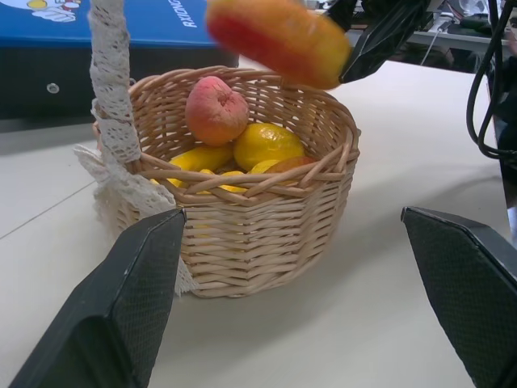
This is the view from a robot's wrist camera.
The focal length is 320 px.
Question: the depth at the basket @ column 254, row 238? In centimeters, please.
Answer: Approximately 19.0 centimeters.

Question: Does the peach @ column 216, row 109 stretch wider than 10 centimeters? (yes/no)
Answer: No.

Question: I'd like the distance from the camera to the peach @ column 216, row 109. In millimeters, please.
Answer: Approximately 292 millimeters.

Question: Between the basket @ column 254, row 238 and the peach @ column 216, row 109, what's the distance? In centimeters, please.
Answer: Approximately 15.0 centimeters.

